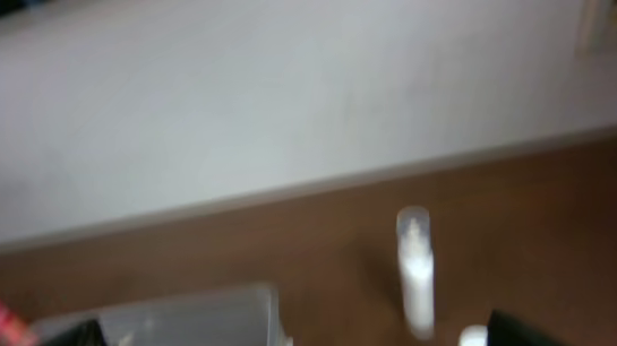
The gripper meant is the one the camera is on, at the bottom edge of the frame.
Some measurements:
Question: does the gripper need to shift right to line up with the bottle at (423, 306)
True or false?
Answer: true

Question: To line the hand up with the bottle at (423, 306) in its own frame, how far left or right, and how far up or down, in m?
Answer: right: 0.147 m / down: 0.186 m

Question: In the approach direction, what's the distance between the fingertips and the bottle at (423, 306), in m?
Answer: 0.230 m

